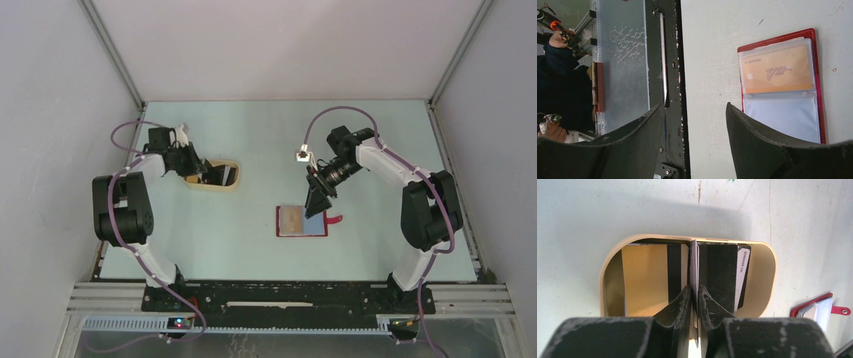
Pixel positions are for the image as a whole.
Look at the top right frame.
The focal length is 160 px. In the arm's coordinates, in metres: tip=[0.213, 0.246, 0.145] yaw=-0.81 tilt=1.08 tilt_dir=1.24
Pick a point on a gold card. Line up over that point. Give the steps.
Gold card: at (777, 71)
Going straight down, the gripper lands at: (749, 100)
Error right in the picture ≈ 0.042 m
Error up in the picture ≈ 0.043 m
Picture right, in the arm's axes = (cos(yaw), sin(yaw)) = (cos(-0.81), sin(-0.81)) = (0.689, -0.724)
Picture up, in the arm's axes = (-sin(yaw), cos(yaw)) = (0.724, 0.689)
Move = error right × picture right + error up × picture up = 0.042 × (0.689, -0.724) + 0.043 × (0.724, 0.689) = (0.060, -0.001) m
New position = tip + move = (0.213, 0.246) + (0.060, -0.001) = (0.273, 0.245) m
Length of the move = √(0.060² + (-0.001)²) = 0.060 m
Lined up already (within 0.02 m)? 0.060 ≥ 0.02, so no
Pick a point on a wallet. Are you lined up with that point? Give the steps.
Wallet: at (781, 115)
Going straight down, the gripper lands at: (749, 100)
Error right in the picture ≈ 0.045 m
Error up in the picture ≈ -0.018 m
Picture right, in the arm's axes = (cos(yaw), sin(yaw)) = (cos(-0.81), sin(-0.81)) = (0.689, -0.724)
Picture up, in the arm's axes = (-sin(yaw), cos(yaw)) = (0.724, 0.689)
Move = error right × picture right + error up × picture up = 0.045 × (0.689, -0.724) + (-0.018) × (0.724, 0.689) = (0.018, -0.045) m
New position = tip + move = (0.213, 0.246) + (0.018, -0.045) = (0.231, 0.201) m
Length of the move = √(0.018² + (-0.045)²) = 0.048 m
Lined up (within 0.02 m)? 0.048 ≥ 0.02, so no
